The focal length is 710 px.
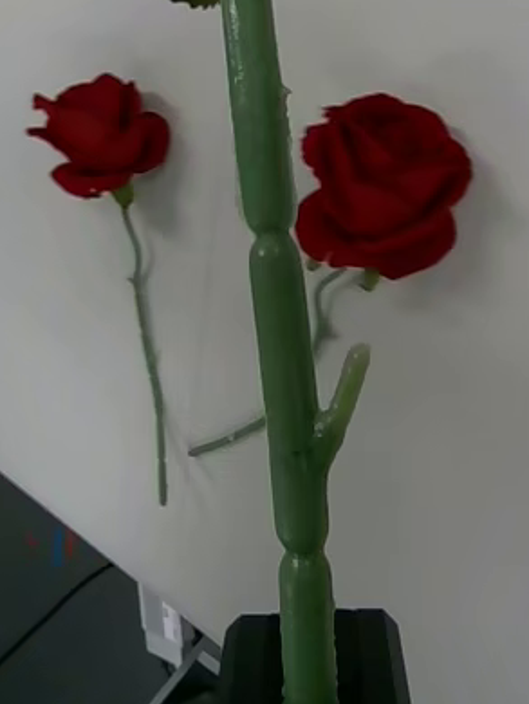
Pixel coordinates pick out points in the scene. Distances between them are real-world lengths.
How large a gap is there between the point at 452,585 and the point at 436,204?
218mm

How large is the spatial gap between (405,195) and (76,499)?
448 mm

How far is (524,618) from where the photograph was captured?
15.17 inches

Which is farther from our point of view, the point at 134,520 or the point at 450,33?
the point at 134,520

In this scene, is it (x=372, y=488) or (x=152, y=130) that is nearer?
(x=372, y=488)

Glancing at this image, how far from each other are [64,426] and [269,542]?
0.24 metres

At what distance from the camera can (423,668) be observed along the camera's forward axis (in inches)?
17.17

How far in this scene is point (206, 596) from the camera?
556 mm

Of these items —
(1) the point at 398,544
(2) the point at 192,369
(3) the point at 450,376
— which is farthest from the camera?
(2) the point at 192,369

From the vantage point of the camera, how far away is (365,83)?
37.9 cm

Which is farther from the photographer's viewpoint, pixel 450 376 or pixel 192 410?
pixel 192 410

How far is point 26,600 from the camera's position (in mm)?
2350

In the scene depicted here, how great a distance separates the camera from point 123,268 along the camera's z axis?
21.49 inches

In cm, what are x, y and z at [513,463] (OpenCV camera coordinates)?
(12.9, 5.7, 37.0)

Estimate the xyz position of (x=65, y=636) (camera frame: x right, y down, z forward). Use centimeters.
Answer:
(-58.9, 84.2, 222.8)

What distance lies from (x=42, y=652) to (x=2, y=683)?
1.158 feet

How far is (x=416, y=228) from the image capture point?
1.086 feet

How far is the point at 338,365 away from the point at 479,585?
145mm

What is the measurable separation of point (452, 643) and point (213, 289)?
0.26 m

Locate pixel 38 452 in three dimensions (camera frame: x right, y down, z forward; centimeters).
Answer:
(-20.8, 9.1, 67.7)

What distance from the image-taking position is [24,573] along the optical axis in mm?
2330

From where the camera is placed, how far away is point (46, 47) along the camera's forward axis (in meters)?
0.56

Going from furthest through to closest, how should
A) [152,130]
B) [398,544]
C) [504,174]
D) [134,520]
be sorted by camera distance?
[134,520] > [152,130] > [398,544] > [504,174]
